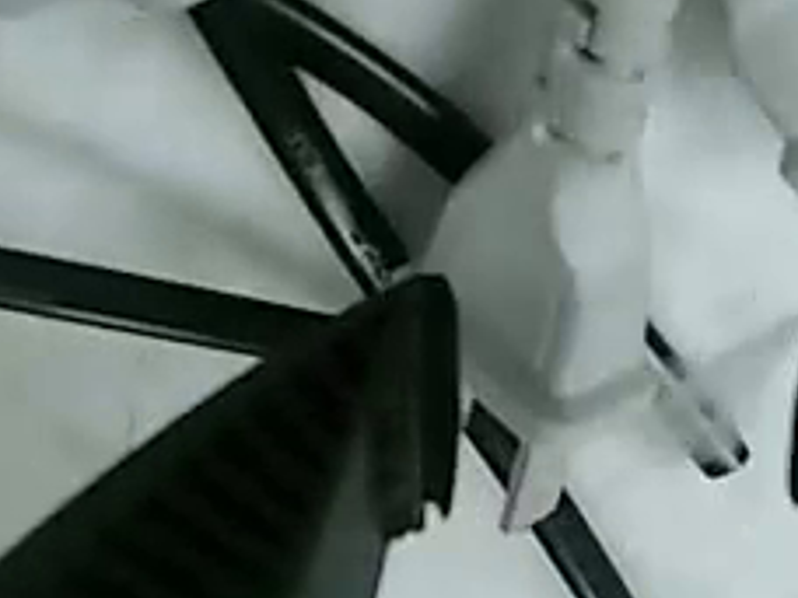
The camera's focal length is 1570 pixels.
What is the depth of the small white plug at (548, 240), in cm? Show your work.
True size ≈ 1.8 cm
Edges: (437, 234), (650, 247)
Apparent size = √((650 − 437)² + (247 − 234)²) = 213 px
Depth = focal length × true size ÷ apparent size = 1570 × 1.8 ÷ 213 = 13.3 cm
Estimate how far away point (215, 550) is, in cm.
9.9
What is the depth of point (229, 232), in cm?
14.5
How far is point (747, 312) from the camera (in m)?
0.15
